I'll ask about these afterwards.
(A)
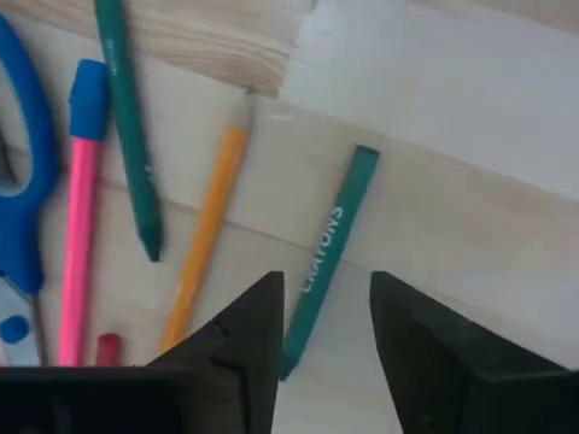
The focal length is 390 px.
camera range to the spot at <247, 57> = 0.125 m
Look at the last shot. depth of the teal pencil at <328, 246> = 0.130 m
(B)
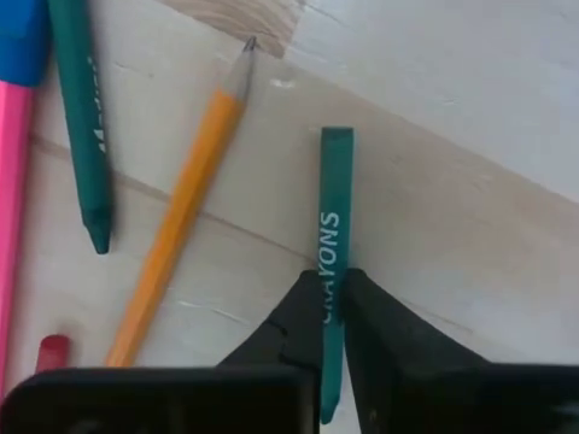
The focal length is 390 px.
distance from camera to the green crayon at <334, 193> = 0.089 m
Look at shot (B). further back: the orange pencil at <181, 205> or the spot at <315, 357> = the orange pencil at <181, 205>
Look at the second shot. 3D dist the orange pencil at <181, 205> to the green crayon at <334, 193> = 0.036 m
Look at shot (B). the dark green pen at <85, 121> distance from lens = 0.087 m
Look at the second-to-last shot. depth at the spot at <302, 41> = 0.122 m
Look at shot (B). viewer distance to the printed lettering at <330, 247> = 0.093 m
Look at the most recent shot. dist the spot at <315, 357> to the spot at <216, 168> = 0.050 m
